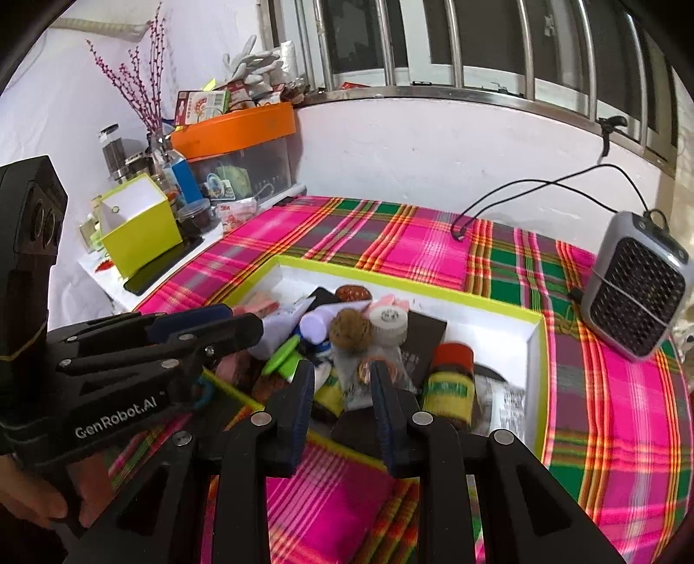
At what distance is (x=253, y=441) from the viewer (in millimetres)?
65

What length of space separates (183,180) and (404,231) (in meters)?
0.473

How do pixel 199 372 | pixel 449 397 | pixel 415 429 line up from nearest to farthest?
pixel 415 429, pixel 199 372, pixel 449 397

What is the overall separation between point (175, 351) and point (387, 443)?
8.8 cm

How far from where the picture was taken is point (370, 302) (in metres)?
0.230

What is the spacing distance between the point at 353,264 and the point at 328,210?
0.192 metres

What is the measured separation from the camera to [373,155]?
51.9cm

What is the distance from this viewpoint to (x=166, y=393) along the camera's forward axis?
0.238 feet

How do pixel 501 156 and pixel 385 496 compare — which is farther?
pixel 501 156

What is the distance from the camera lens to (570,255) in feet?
0.976

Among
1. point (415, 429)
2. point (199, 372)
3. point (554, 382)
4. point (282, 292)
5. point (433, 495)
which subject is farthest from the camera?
point (282, 292)

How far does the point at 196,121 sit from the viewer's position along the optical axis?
40.2cm

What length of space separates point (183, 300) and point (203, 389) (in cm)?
16.4

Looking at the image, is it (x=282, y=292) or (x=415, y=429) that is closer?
(x=415, y=429)

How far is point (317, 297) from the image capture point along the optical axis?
9.38 inches

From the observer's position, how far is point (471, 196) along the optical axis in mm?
476

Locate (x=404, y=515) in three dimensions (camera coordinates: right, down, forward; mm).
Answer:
(36, 133, 121)

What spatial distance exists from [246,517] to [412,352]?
0.514 ft

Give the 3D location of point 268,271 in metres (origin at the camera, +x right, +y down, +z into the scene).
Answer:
(-0.084, -0.029, 0.285)

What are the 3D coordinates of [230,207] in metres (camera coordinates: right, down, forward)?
(-0.211, -0.166, 0.438)

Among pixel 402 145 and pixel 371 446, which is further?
pixel 402 145

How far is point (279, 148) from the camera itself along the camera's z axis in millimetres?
529

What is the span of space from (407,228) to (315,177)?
351 millimetres
